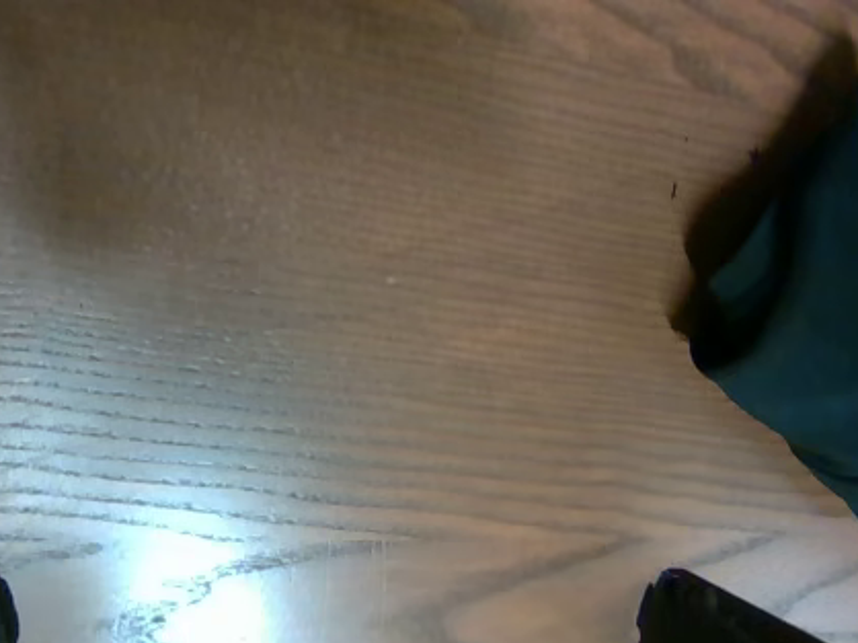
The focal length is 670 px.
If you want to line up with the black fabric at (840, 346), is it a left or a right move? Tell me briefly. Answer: The lateral correction needed for the black fabric at (840, 346) is to the right.
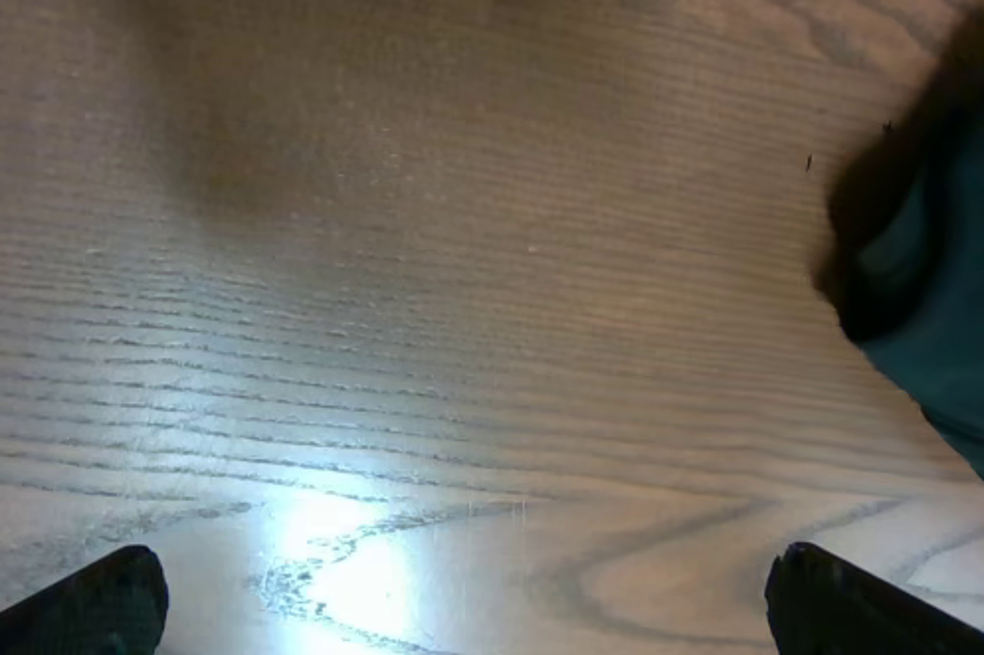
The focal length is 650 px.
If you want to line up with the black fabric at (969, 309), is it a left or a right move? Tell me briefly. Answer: The lateral correction needed for the black fabric at (969, 309) is to the right.
